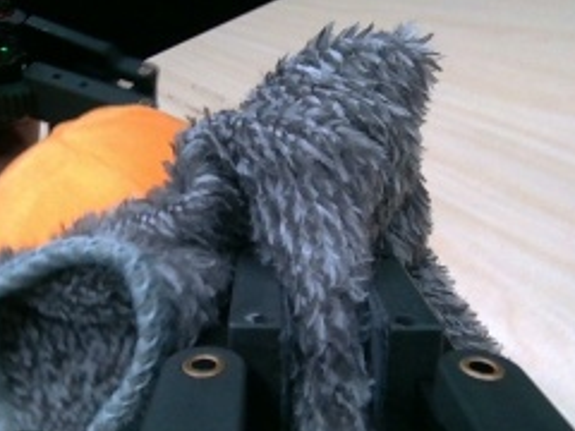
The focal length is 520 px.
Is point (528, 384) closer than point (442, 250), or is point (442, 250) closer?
point (528, 384)

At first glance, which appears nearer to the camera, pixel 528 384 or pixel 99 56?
pixel 528 384

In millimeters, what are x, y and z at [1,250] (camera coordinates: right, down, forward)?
(-51, 6, 90)

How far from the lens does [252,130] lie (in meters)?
0.089

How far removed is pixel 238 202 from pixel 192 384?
36mm

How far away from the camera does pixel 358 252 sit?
0.085 meters

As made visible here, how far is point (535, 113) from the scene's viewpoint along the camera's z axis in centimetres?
33.6

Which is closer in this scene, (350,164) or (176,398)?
(176,398)

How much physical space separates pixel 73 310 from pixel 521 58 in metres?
0.400

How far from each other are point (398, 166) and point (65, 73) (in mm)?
155

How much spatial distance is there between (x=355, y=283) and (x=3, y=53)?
173 millimetres

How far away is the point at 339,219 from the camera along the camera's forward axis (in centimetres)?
8.5

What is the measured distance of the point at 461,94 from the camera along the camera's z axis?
14.73 inches

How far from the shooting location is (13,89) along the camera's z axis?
0.191 metres

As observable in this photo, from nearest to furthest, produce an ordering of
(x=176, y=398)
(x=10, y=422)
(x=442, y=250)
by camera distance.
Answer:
(x=176, y=398)
(x=10, y=422)
(x=442, y=250)

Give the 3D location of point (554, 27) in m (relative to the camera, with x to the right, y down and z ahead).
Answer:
(0.210, -0.148, 0.428)

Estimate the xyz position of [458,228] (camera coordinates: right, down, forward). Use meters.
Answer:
(0.086, 0.007, 0.268)

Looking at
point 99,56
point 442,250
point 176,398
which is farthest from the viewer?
point 442,250

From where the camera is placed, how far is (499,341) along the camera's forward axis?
0.212 meters

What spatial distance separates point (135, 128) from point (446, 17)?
43.8 cm

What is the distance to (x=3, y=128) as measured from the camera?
7.57 inches

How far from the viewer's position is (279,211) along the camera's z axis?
3.37 inches
